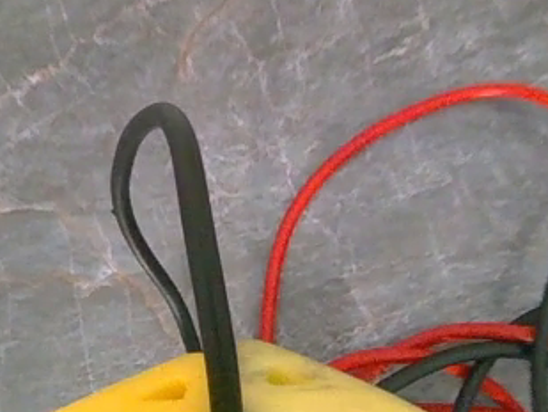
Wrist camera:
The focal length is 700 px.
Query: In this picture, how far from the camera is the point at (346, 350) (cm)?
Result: 16.1 cm
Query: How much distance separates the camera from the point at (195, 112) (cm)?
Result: 17.0 cm
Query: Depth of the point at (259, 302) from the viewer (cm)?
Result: 16.3 cm
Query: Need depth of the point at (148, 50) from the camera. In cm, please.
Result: 17.3 cm
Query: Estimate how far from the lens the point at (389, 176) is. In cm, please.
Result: 16.7 cm
